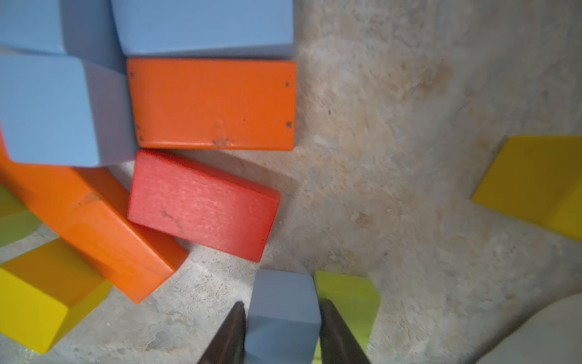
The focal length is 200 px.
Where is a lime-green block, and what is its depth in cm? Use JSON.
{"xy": [354, 296], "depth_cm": 9.7}
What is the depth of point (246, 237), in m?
0.090
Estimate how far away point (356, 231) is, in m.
0.104
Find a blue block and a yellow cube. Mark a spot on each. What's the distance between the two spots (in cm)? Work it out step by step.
Blue block: at (283, 321), depth ≈ 8.0 cm
Yellow cube: at (53, 288), depth ≈ 8.4 cm
Gap in the image plane ≈ 9.6 cm
Depth gap = 8.4 - 8.0 = 0.4 cm
Straight-line distance = sqrt(gap in the image plane^2 + depth gap^2) = sqrt(9.6^2 + 0.4^2) = 9.6 cm
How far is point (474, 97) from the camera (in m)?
0.088
